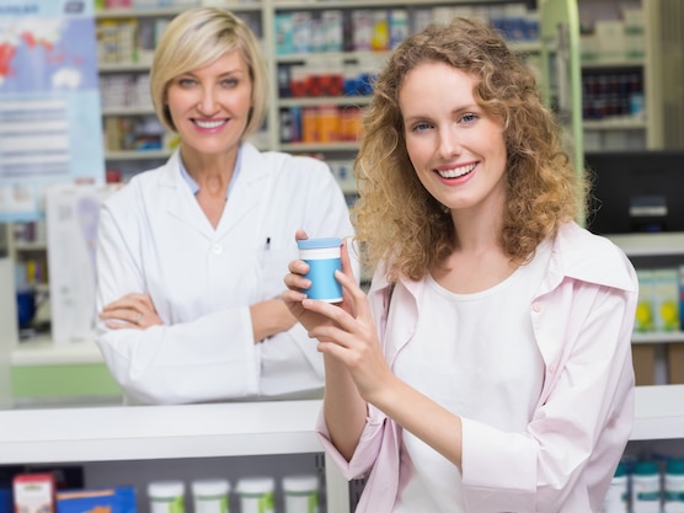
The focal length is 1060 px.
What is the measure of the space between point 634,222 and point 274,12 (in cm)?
313

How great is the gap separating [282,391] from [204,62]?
760 millimetres

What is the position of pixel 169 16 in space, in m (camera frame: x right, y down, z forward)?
(-1.10, -1.52, 6.74)

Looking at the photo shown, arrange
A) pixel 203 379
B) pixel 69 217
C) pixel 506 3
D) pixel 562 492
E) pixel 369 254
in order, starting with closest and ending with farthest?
pixel 562 492 → pixel 369 254 → pixel 203 379 → pixel 69 217 → pixel 506 3

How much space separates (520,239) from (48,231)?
2.87 meters

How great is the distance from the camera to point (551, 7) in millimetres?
4955

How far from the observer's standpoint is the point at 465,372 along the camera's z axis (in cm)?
162

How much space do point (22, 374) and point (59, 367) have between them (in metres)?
0.17

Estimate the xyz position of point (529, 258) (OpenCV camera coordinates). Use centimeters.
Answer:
(29, 0, 164)

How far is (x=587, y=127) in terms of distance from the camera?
730 centimetres

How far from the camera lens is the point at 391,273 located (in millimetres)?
1759

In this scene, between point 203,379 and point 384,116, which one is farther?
point 203,379

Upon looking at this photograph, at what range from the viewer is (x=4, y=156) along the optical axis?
440 cm

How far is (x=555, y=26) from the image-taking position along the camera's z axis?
4.87 m

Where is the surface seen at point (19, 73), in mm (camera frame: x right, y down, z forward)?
(-1344, -763, 4422)

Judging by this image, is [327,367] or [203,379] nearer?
[327,367]

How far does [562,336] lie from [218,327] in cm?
96

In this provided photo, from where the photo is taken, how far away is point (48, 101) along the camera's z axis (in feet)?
14.5

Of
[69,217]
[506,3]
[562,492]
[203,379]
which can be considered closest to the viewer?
[562,492]

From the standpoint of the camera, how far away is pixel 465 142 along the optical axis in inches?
62.4

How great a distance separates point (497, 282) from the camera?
1.66 metres

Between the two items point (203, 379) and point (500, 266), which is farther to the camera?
point (203, 379)

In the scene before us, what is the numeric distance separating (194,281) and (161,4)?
15.2 ft
